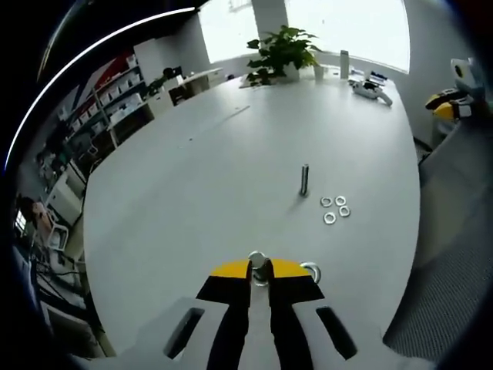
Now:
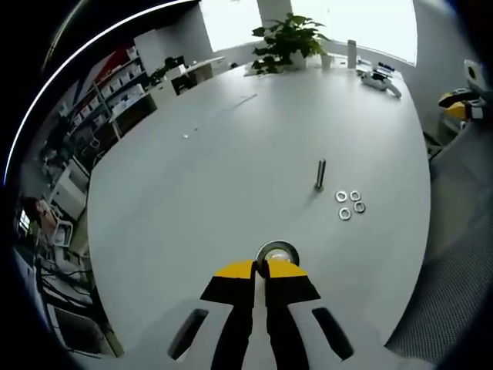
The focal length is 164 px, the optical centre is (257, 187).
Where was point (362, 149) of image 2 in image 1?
[350, 157]
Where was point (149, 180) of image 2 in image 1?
[145, 187]
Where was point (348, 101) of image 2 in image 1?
[338, 111]
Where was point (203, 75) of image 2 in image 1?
[200, 86]
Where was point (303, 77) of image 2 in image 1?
[296, 88]
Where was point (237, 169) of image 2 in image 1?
[228, 177]
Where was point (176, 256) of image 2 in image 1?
[167, 258]
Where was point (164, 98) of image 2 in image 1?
[161, 108]
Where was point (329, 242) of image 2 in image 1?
[314, 245]
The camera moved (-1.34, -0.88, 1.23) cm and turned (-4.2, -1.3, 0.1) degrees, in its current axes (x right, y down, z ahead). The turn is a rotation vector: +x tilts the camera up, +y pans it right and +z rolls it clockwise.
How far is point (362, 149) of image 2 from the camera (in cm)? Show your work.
Same point in image 1: (350, 157)
Lens distortion: too large to triangulate
Estimated depth: about 27.7 cm
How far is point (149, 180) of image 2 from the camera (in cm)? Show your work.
Same point in image 1: (145, 187)
Lens distortion: too large to triangulate
Estimated depth: about 34.3 cm
